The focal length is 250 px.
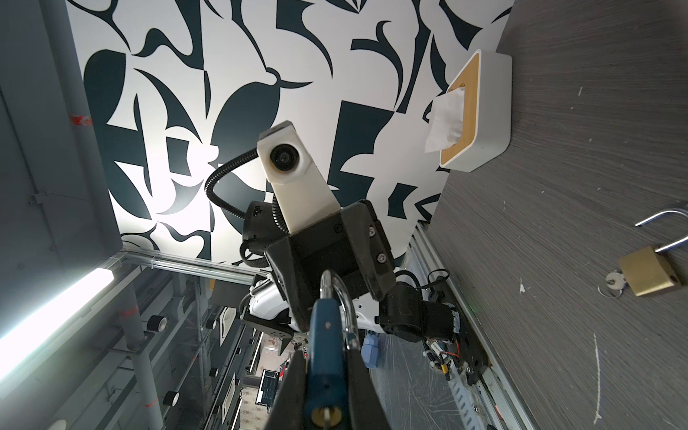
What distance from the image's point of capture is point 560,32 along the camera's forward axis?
0.38m

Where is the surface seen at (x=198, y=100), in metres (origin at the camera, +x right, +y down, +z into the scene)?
(-0.365, -0.267, 0.602)

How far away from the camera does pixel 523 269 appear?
367 millimetres

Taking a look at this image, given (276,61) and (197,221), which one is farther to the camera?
(197,221)

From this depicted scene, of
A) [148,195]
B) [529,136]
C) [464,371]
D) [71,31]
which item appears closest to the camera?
[529,136]

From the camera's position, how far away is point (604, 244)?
0.914ft

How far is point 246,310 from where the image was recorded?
0.46m

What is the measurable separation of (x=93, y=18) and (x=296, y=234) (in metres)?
0.75

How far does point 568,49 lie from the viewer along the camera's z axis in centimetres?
36.3

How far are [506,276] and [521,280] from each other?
28 mm

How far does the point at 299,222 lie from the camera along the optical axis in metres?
0.20

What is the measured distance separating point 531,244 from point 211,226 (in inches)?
30.44

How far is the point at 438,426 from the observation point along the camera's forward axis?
0.48 m

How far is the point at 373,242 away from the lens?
182 mm

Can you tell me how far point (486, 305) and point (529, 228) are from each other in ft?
0.45

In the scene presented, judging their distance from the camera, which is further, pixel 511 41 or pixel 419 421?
pixel 419 421

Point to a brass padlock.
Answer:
(649, 276)

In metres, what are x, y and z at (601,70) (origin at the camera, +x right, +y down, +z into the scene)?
(0.296, -0.157, 0.316)
